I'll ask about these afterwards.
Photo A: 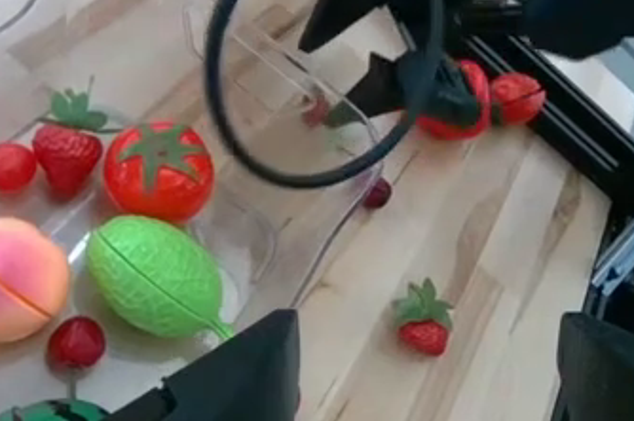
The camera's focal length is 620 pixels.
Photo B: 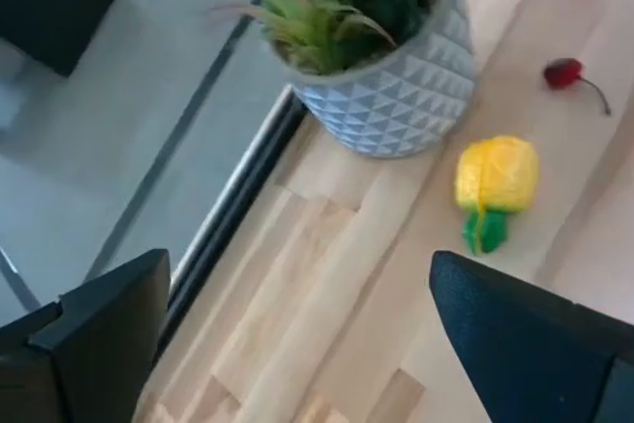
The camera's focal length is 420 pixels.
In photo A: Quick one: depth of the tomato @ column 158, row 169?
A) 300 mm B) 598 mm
A
